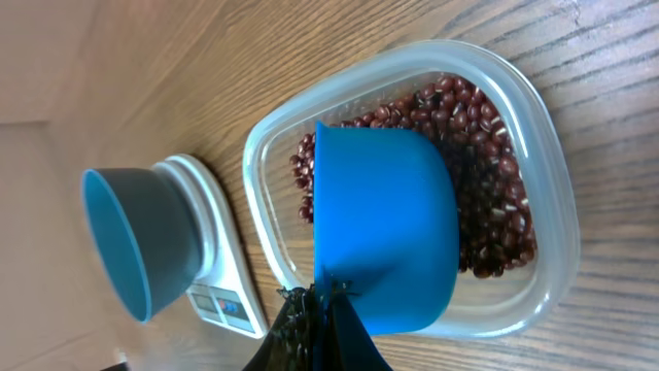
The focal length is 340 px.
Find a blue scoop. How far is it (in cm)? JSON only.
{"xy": [385, 214], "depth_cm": 11.0}
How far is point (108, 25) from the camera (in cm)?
47.7
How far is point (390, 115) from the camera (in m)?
0.171
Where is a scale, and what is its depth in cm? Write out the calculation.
Pixel: (222, 297)
Opposite edges: (178, 155), (233, 329)
Span in pixels = √((233 − 178)² + (329 − 155)²) = 182 px
Real span ≈ 21.7 cm
Distance = focal length × real span / span in pixels = 340 × 21.7 / 182 = 40.5 cm
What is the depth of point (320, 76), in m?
0.242
